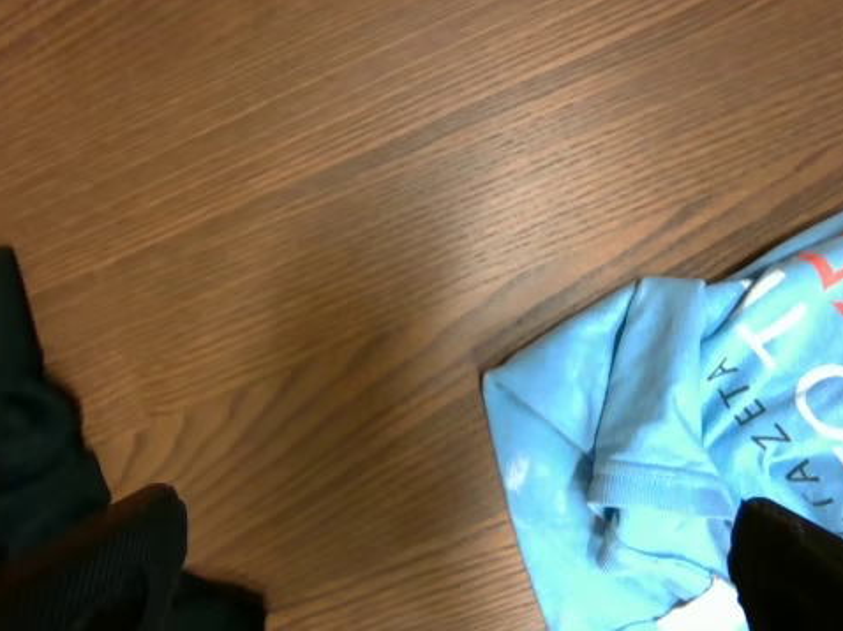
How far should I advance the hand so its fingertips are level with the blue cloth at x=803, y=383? 18.1 centimetres
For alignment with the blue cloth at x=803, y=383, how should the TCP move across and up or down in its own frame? 17.8 centimetres right / 9.1 centimetres down
